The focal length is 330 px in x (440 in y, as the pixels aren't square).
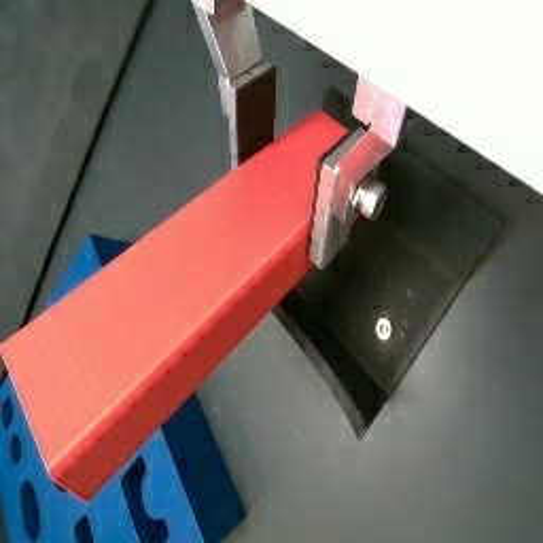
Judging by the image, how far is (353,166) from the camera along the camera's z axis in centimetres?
12.1

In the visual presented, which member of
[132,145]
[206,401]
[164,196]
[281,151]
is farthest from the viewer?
[132,145]

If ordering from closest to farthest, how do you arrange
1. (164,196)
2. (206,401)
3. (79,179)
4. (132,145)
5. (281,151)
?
(281,151) → (206,401) → (164,196) → (132,145) → (79,179)

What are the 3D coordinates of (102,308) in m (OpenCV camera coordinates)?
(-0.059, 0.010, 0.121)

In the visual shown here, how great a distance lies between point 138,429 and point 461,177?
0.21 m

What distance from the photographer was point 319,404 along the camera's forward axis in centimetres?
24.5

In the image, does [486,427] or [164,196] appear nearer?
[486,427]

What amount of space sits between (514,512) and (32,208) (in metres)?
0.49

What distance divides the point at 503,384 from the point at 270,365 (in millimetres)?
154

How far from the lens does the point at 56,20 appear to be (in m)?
0.34

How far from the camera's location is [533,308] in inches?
7.42

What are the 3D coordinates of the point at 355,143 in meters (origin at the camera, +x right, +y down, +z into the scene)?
(0.033, -0.036, 0.123)

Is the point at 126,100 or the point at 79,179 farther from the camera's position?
the point at 79,179

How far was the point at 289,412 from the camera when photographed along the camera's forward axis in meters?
0.26

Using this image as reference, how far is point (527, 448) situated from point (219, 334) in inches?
7.25

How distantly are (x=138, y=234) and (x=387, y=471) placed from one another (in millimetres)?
281

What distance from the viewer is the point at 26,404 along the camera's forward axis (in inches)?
4.09

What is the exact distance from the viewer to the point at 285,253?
140 millimetres

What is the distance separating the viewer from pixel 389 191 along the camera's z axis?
214 mm

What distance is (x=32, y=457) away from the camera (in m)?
0.33

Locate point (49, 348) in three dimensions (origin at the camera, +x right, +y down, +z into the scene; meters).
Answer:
(-0.074, 0.019, 0.113)

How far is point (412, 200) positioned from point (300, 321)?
0.09 meters

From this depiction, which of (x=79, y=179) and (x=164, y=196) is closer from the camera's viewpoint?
(x=164, y=196)
